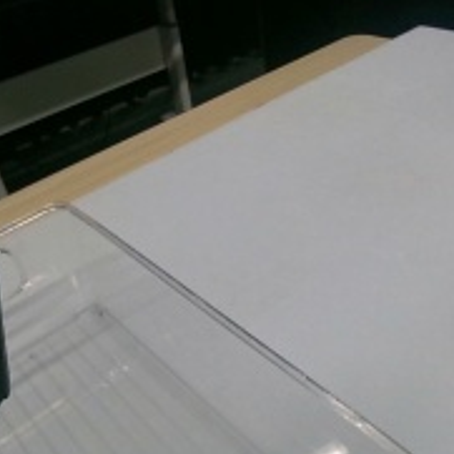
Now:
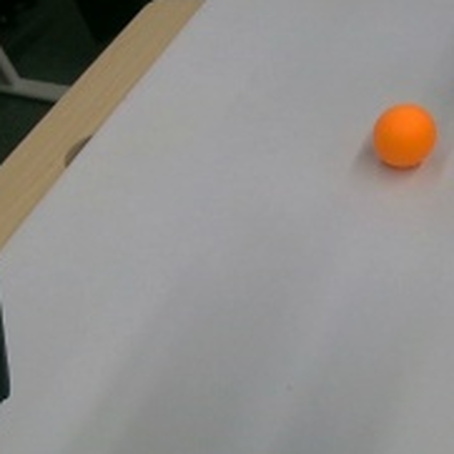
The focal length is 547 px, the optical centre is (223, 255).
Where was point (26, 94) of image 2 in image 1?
hidden
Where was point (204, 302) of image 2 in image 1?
[349, 197]
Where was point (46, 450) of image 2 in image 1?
[197, 251]
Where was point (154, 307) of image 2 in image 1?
[307, 193]
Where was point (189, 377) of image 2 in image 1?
[324, 235]
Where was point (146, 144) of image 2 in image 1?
[327, 105]
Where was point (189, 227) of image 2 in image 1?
[349, 155]
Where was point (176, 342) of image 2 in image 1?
[320, 214]
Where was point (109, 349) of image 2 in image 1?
[263, 208]
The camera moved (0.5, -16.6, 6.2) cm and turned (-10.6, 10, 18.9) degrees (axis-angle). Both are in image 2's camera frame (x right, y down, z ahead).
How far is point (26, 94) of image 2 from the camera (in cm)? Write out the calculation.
Match in image 1: hidden, so can't triangulate
Depth by eye ≈ 177.7 cm
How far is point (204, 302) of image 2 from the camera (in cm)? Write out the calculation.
Match in image 1: (349, 197)
Lens distortion: small
Without the rotation = (349, 197) rotated by (10.6, -10, -18.9) degrees = (213, 72)
Disparity in y = 72 - 302 = -230 px
Pixels from centre = 72 - 255 = -183 px
Depth = (focal length * move down - pixels from centre * move ahead) / disparity = (547 * (-16.6) - (-183) * 6.2) / (-230) = (-9080.2 - (-1134.6)) / (-230) = -7945.6 / (-230) = 34.5 cm
